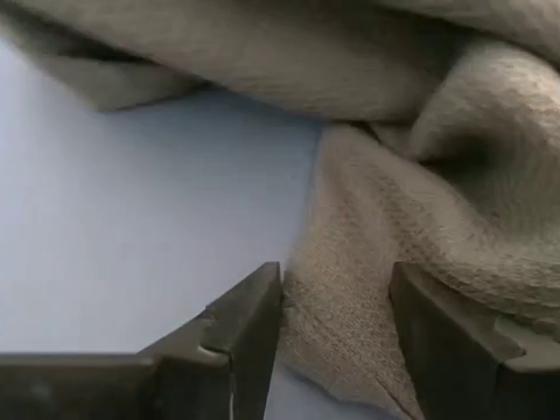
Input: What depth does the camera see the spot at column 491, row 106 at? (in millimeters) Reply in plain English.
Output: The distance from the camera to the spot at column 491, row 106 is 90 mm.
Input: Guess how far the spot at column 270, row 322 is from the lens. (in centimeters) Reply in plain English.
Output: Seen from the camera, the spot at column 270, row 322 lies at a depth of 8.4 cm.
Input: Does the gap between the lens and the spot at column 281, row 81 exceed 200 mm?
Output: no
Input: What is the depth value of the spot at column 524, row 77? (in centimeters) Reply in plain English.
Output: The spot at column 524, row 77 has a depth from the camera of 8.6 cm.
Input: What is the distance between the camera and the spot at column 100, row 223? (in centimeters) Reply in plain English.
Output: Relative to the camera, the spot at column 100, row 223 sits at a depth of 12.3 cm.
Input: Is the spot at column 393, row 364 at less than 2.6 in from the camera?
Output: no
